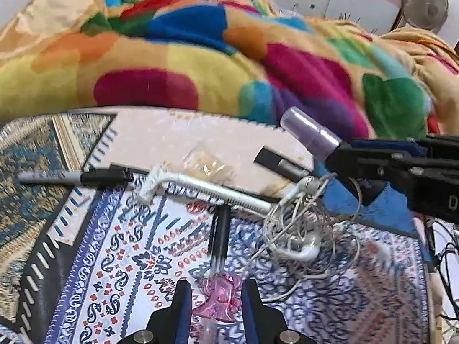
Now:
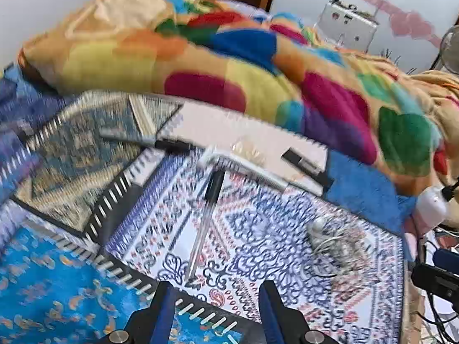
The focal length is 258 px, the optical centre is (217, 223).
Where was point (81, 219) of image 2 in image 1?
[10, 305]
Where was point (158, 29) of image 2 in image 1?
[84, 29]
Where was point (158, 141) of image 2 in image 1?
[84, 174]
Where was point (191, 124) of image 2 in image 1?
[128, 140]
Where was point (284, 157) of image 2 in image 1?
[258, 162]
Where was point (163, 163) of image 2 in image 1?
[96, 207]
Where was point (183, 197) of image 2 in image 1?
[127, 254]
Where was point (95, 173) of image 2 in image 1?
[16, 237]
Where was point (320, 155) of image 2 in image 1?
[303, 150]
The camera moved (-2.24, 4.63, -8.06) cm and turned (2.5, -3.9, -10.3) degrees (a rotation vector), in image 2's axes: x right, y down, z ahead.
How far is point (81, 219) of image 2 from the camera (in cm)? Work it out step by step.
Same point in image 1: (10, 305)
Lens distortion: too large to triangulate
Depth: about 23.3 cm
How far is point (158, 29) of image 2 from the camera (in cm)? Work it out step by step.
Same point in image 1: (84, 29)
Lens distortion: too large to triangulate
Depth: about 41.1 cm
